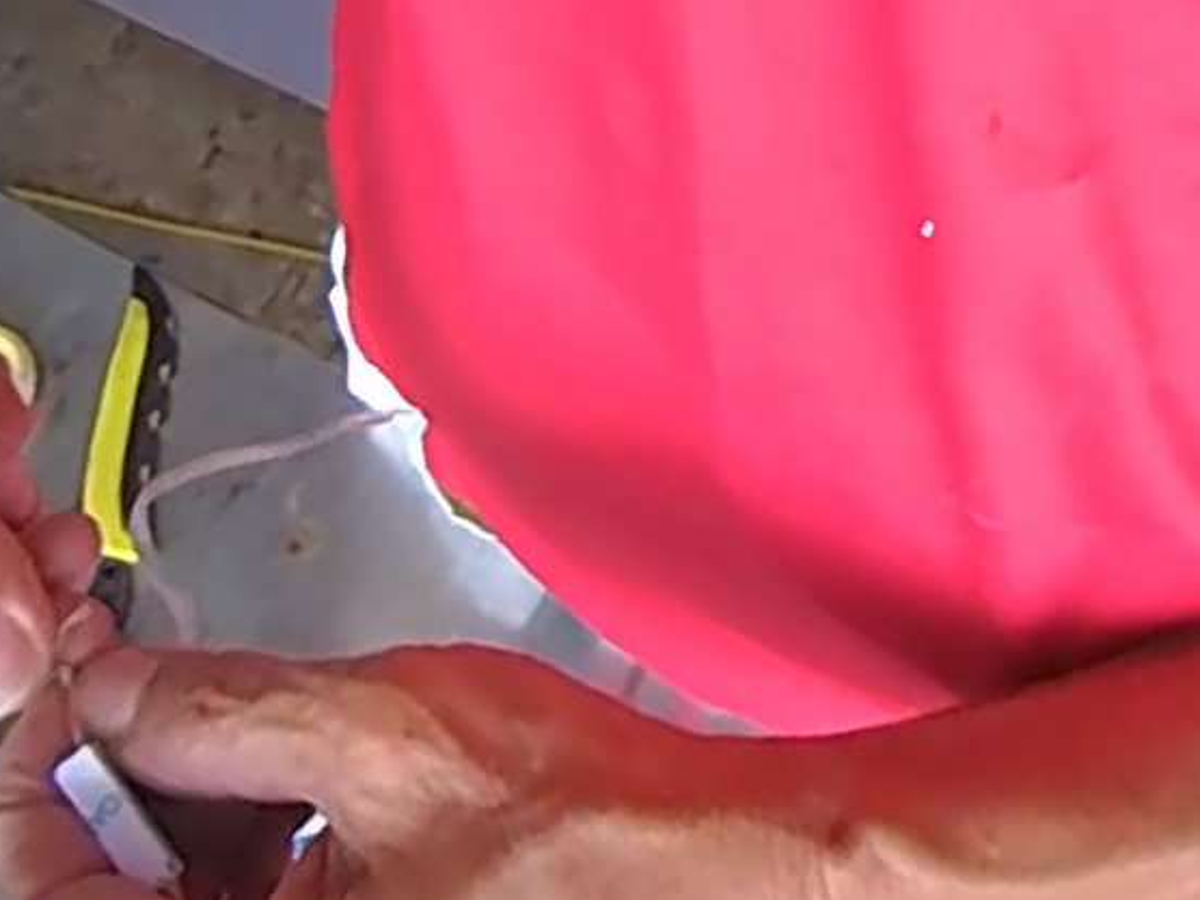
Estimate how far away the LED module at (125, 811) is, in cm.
25.6
